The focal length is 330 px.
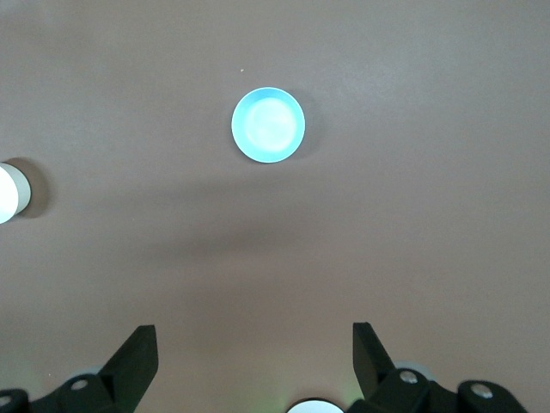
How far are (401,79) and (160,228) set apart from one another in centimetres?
50.4

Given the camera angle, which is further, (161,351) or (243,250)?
(161,351)

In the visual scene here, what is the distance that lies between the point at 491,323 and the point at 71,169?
2.781ft

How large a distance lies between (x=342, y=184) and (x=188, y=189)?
28.0cm

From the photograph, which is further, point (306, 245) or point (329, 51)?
point (306, 245)

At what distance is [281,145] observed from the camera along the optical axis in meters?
0.577

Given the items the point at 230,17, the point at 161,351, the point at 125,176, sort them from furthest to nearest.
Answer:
the point at 161,351
the point at 125,176
the point at 230,17

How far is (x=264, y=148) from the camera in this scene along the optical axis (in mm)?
581

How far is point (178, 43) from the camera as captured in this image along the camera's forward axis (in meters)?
0.561

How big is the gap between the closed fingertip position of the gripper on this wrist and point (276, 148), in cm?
44.6

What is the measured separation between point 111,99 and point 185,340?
1.594ft

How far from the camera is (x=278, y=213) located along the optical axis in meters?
0.611

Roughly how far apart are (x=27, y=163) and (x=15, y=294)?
281mm

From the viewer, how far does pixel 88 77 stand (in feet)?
1.915

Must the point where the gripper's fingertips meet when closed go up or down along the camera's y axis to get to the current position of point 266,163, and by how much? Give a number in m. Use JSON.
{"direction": "up", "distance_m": 0.139}

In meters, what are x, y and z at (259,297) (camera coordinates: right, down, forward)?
(-0.035, 0.174, 0.647)

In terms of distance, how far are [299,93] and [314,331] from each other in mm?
449

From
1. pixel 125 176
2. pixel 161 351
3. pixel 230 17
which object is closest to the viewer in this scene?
pixel 230 17

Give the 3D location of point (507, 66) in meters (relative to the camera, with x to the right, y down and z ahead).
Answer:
(0.370, -0.227, 0.529)

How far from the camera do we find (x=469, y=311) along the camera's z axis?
2.047 feet

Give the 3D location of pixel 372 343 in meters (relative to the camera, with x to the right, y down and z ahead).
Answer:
(0.036, 0.052, 0.126)

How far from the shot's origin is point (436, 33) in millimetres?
527

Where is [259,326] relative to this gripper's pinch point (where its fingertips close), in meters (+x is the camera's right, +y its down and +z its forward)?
(-0.025, 0.176, 0.496)

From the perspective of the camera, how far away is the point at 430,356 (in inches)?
25.57

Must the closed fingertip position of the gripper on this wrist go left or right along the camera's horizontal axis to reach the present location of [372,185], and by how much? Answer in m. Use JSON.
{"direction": "right", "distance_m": 0.179}

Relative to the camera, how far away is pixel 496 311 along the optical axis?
0.619 meters

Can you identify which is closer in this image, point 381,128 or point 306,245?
point 381,128
